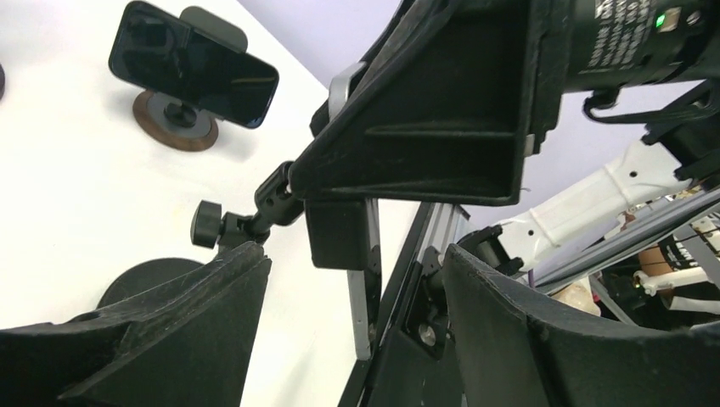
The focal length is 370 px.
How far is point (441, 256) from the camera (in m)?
0.632
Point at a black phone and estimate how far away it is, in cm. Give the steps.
Location: (168, 58)
Edges: (180, 100), (206, 34)
Size in the image = √((206 − 180)² + (100 − 34)²) = 71 px
Physical size ≈ 7.0 cm
Depth = focal length × physical size / size in the image = 370 × 7.0 / 71 = 36.5 cm
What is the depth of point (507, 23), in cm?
10.6
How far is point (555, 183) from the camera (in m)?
0.723
